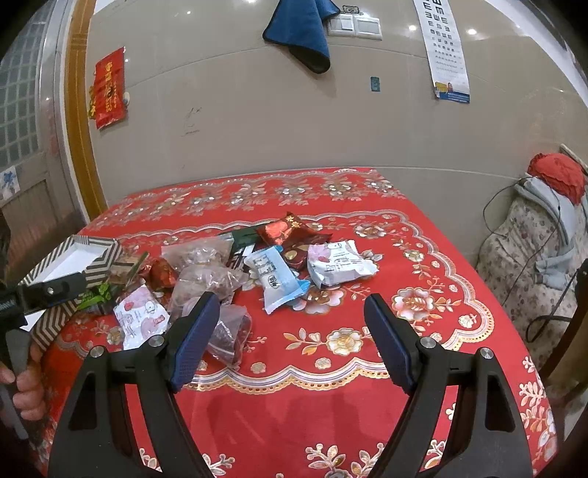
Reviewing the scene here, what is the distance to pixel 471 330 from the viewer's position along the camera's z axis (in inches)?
5.94

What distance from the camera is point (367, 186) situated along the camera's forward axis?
1.576ft

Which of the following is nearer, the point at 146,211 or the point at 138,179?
the point at 146,211

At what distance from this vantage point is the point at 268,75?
513 millimetres

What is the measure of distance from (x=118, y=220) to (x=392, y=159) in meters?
0.814

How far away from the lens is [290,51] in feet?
1.524

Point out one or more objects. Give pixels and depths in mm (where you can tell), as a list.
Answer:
- red tablecloth (368, 368): 148 mm
- clear bag (230, 333)
- white packet (338, 263): 231 mm
- striped box (92, 254)
- blue-white packet (276, 279): 214 mm

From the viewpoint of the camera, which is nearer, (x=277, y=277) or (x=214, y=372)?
(x=214, y=372)

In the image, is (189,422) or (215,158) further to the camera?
(215,158)

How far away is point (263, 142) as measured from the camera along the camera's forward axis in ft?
2.023

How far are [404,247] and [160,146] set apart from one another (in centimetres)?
73.1

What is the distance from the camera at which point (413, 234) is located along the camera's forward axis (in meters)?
0.300

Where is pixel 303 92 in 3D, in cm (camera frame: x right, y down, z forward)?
(3.7, -41.7, 54.2)

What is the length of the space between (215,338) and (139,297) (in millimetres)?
119

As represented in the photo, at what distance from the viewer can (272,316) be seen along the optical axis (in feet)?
0.666

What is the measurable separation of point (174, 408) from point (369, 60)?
0.767 m

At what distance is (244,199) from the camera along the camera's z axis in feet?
1.518

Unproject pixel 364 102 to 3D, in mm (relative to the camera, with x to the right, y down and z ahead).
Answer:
(215, -404, 551)
